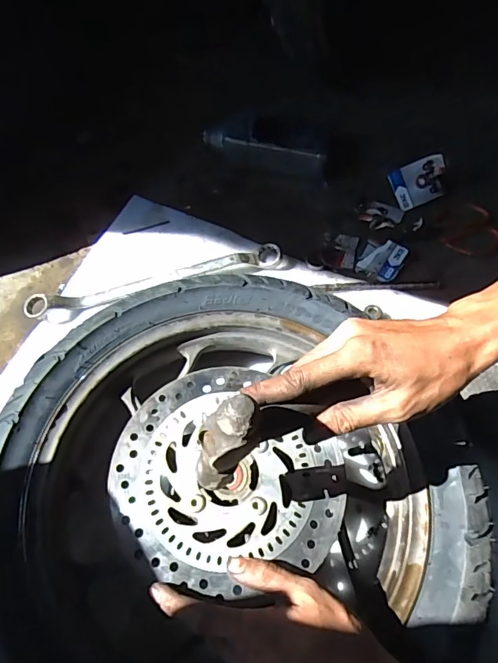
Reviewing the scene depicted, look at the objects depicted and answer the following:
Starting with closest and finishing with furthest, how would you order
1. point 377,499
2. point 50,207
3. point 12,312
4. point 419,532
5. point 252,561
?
point 252,561
point 419,532
point 377,499
point 12,312
point 50,207

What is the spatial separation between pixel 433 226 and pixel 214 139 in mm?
383

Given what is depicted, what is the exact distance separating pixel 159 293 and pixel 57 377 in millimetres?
143

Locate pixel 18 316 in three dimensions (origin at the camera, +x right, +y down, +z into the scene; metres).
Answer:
(-0.315, -0.021, 0.619)

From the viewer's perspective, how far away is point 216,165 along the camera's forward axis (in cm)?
75.9

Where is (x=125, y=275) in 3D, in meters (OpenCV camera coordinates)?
(-0.176, -0.080, 0.643)

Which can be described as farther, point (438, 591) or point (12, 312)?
point (12, 312)

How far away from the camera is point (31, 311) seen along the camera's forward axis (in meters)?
0.603

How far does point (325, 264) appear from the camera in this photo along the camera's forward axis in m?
0.679

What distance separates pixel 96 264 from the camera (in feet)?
2.161

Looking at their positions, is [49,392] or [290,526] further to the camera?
[49,392]

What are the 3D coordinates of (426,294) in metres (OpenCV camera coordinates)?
(0.257, -0.054, 0.657)

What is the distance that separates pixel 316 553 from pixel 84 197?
2.016 feet

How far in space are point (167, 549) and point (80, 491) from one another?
0.419ft

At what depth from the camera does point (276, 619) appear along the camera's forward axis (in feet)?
1.116

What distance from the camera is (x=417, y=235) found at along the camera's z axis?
711mm

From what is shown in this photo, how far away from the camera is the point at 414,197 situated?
73.8 cm

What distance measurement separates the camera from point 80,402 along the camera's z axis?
0.478 metres

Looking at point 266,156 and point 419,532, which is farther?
point 266,156

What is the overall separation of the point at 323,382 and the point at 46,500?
1.007 feet

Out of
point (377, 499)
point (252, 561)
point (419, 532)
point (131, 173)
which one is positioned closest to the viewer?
point (252, 561)

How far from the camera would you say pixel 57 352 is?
19.29 inches

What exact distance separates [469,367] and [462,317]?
0.040 m
